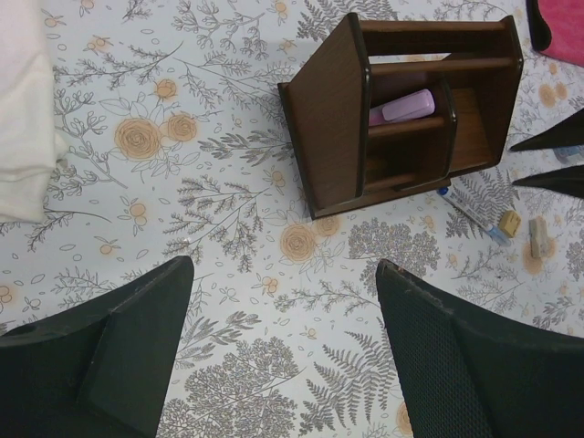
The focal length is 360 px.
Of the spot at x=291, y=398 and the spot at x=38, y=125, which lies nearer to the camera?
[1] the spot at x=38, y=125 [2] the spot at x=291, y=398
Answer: [1]
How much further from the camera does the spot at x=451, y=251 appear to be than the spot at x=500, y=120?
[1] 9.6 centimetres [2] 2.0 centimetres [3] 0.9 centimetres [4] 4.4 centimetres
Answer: [1]
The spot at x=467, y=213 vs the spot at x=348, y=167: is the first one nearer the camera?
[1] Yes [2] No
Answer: [2]
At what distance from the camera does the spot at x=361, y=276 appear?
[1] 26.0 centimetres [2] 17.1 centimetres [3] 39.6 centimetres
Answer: [3]
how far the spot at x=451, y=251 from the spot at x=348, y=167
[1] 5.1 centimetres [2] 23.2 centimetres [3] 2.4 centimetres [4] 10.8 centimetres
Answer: [2]
